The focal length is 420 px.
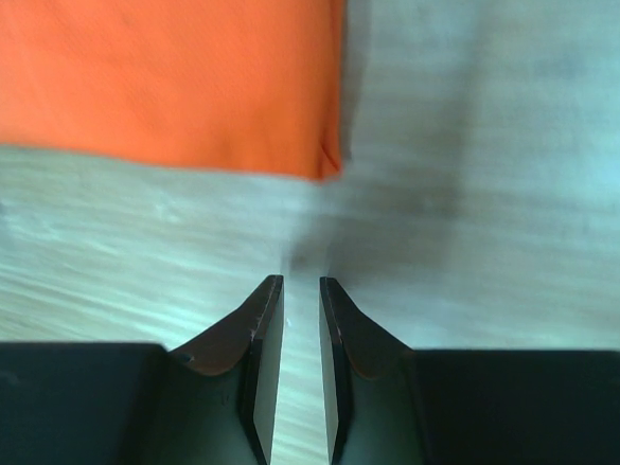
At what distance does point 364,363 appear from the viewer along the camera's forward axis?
2.81 inches

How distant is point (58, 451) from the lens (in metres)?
0.029

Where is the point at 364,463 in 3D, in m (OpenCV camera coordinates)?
(0.009, 0.037, 0.065)

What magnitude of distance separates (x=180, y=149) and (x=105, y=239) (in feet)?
0.286

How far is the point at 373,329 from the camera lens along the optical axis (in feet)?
0.307

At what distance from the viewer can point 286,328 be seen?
16.9cm

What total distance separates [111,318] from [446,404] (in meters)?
0.218

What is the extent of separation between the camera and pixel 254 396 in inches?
3.12

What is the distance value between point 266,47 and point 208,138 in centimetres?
3.2

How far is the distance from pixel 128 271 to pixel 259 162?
0.104 m

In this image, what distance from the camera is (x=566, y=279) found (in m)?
0.118

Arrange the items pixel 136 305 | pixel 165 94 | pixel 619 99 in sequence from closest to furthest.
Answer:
pixel 619 99 → pixel 165 94 → pixel 136 305

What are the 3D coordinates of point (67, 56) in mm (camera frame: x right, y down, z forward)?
(-72, -53, 123)

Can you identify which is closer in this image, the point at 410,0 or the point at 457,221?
the point at 410,0

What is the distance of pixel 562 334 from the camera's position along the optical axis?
0.126m

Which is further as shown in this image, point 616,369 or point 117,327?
point 117,327

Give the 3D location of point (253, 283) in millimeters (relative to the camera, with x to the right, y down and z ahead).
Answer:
(-22, 20, 165)

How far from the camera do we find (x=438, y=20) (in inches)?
4.00

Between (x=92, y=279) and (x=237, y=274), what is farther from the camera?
(x=92, y=279)

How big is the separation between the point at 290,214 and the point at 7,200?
0.508 ft

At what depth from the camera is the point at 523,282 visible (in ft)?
0.405

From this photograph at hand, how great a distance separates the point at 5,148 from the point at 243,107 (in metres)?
0.140

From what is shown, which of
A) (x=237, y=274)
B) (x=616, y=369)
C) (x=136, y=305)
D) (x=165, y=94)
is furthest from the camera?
(x=136, y=305)
